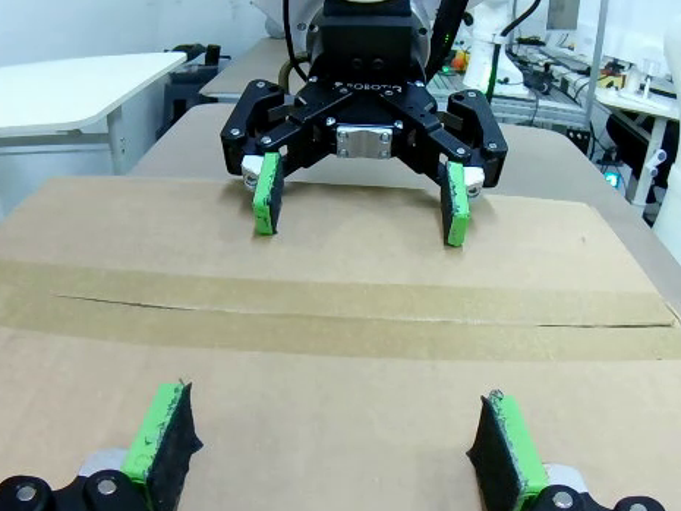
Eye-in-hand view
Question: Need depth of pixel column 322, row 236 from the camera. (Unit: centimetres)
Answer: Around 25.1 centimetres.

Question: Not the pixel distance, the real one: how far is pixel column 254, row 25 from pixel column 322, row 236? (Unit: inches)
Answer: Around 128.4 inches, point to point.

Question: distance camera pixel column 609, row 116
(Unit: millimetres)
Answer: That's 2139 millimetres.

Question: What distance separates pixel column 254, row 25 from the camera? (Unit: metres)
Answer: About 3.125 metres.

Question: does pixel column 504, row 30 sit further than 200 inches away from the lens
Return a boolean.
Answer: false

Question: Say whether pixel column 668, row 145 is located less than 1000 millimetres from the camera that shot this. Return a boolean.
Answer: false

